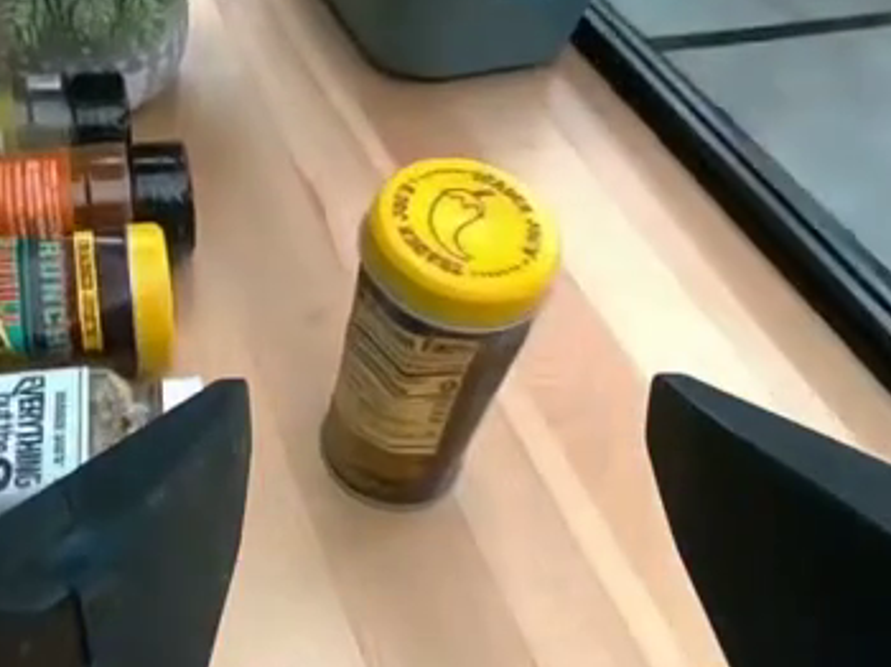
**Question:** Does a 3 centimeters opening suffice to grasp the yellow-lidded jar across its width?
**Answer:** No

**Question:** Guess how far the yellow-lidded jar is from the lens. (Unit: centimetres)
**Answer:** 20.5

